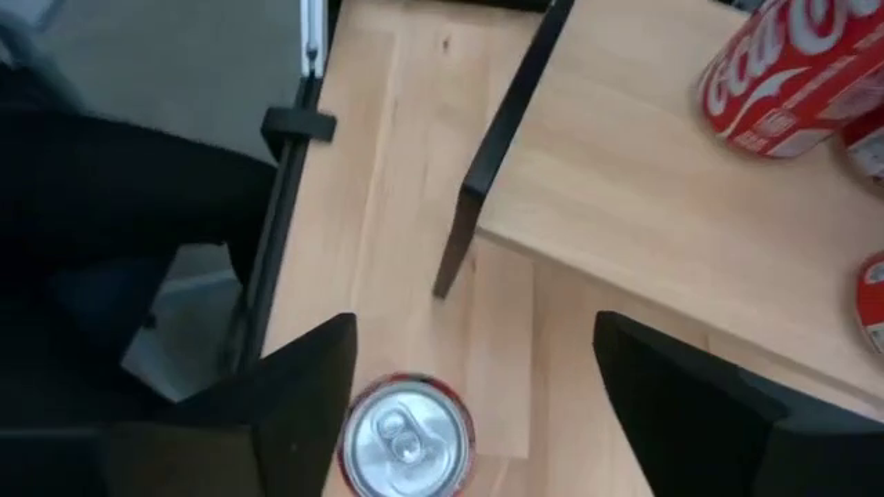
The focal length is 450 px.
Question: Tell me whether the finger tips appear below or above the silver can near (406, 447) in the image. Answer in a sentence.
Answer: The finger tips appear above the silver can near (406, 447) in the image.

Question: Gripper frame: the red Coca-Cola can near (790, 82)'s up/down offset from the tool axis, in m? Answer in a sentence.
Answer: Looking through the wrist camera, the vertical separation between the gripper's forward line and the red Coca-Cola can near (790, 82) is 0.057m up.

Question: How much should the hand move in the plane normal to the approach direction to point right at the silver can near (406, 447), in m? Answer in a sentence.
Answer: To aim the arm at the silver can near (406, 447), jog it 0.025m to the left and 0.093m down.

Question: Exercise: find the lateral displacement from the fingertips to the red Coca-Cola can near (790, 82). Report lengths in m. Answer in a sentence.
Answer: The left/right displacement of the red Coca-Cola can near (790, 82) relative to the tool tip is 0.140m to the right.

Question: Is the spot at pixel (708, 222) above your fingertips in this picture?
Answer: Yes.

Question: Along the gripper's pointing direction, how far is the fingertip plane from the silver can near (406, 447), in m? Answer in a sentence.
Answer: The along-axis distance from the fingertips to the silver can near (406, 447) works out to 0.055m.

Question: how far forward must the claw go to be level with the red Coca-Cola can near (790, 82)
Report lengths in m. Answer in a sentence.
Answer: To be level with the red Coca-Cola can near (790, 82), the gripper must still advance 0.108m.

